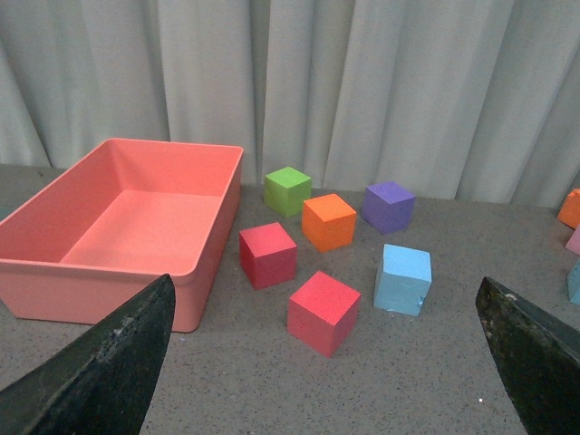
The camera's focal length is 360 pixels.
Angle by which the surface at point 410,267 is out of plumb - 90 deg
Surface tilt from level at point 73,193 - 87 deg
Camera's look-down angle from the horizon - 33 deg
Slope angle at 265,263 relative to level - 89 deg
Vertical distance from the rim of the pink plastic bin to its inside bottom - 9.8 centimeters
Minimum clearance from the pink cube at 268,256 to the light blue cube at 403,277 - 10.5 centimeters
